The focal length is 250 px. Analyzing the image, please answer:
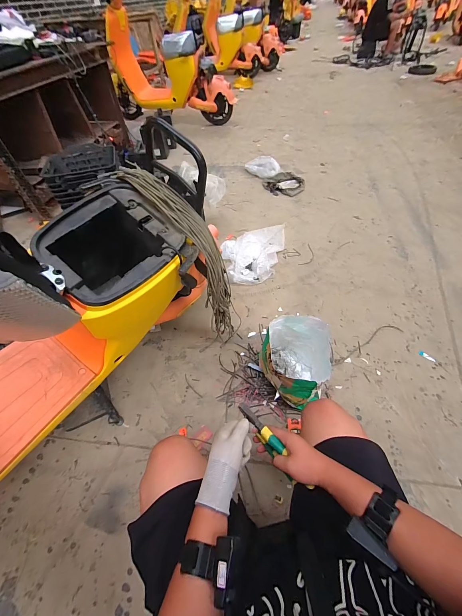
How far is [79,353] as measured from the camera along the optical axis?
741 millimetres

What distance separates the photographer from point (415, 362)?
3.139 feet

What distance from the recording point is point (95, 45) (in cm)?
182.9

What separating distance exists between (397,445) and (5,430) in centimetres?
111.4

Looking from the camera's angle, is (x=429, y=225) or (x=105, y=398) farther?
(x=429, y=225)

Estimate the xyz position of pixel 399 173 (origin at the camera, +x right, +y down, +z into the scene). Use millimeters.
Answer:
(1218, -970, 1822)

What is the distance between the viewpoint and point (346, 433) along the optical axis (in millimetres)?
559

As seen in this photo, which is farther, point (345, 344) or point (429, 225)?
point (429, 225)

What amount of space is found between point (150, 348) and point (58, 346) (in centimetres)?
36.8

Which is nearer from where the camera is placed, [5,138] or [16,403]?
[16,403]

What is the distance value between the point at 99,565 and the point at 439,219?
2119mm

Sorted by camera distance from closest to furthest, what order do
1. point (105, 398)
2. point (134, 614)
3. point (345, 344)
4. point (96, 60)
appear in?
point (134, 614)
point (105, 398)
point (345, 344)
point (96, 60)

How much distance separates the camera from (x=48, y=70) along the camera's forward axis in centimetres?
152.7

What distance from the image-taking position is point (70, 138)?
1900 mm

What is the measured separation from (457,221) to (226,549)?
1.868 m

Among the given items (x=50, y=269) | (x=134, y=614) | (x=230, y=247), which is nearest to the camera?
(x=50, y=269)

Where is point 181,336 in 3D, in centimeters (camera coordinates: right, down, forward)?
(-21.4, 12.2, 109.3)

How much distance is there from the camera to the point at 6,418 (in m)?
0.646

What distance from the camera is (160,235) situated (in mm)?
612

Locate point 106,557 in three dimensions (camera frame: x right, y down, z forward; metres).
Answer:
(-0.326, 0.654, 0.661)

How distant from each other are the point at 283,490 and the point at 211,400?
346 mm

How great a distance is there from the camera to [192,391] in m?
0.937

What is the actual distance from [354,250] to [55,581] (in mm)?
1668
